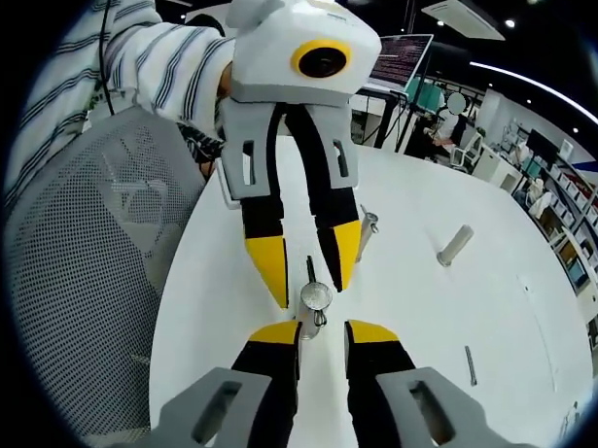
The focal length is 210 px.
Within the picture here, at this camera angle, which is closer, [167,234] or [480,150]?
[167,234]

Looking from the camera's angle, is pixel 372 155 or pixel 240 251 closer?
pixel 240 251

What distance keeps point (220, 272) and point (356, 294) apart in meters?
0.139

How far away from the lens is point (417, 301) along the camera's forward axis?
189 millimetres

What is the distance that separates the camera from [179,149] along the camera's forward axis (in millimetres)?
257

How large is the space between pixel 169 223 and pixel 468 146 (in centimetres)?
302.8

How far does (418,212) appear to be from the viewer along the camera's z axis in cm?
31.6

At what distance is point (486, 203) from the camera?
0.420 m

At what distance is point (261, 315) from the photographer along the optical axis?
16.8cm

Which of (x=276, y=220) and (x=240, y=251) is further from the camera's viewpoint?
(x=240, y=251)

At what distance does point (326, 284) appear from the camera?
199 mm

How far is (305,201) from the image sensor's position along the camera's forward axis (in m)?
0.295

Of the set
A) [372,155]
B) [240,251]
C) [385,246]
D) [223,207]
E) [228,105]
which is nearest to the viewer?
[228,105]

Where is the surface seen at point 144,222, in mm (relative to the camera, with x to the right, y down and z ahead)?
(-184, -4, 194)

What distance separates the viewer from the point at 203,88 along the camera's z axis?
122 millimetres

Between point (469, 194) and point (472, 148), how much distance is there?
2914 mm

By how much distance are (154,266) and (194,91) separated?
0.192 meters

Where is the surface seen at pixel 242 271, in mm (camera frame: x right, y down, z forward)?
(-57, 48, 199)

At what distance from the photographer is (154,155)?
0.686 ft

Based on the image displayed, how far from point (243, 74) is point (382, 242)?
240 mm

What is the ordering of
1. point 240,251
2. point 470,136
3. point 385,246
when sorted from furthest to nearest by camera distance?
point 470,136 > point 385,246 > point 240,251

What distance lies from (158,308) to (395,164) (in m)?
0.544

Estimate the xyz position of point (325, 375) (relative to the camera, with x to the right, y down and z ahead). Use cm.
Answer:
(1.9, 12.1, 13.2)
